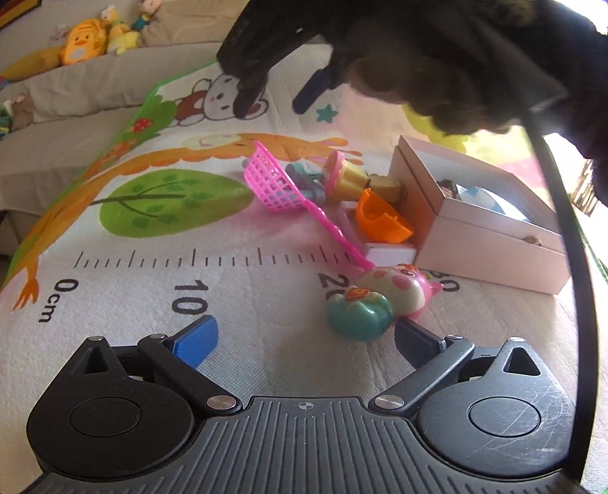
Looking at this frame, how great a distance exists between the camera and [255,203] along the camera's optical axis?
277 mm

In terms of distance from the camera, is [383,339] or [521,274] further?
[521,274]

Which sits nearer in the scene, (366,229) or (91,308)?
(91,308)

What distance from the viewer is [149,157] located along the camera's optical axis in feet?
1.132

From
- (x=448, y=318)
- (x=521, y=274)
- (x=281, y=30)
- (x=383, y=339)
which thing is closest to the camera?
(x=281, y=30)

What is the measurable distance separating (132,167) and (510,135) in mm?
710

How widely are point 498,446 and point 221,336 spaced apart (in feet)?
0.476

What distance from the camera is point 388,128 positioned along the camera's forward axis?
0.502 m

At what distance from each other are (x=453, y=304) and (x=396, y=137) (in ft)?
1.313

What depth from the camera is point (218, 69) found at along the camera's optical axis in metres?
0.619

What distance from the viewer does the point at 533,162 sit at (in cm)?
43.1

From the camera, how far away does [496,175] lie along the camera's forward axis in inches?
13.92

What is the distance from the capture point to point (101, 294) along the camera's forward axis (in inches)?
6.11

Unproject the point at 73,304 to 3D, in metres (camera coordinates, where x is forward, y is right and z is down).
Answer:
(0.142, -0.156, 0.036)

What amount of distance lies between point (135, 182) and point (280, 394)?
28.5cm

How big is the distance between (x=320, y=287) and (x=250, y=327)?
0.196ft

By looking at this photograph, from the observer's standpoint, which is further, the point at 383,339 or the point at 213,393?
the point at 383,339

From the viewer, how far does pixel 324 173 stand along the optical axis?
285 millimetres

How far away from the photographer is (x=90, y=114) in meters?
0.895

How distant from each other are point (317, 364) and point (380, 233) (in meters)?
0.116

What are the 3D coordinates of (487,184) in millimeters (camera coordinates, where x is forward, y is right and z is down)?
(366, 284, -103)

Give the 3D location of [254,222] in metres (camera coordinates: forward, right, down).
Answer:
(0.249, -0.045, -0.025)

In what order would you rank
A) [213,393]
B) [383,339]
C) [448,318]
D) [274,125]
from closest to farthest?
[213,393] < [383,339] < [448,318] < [274,125]
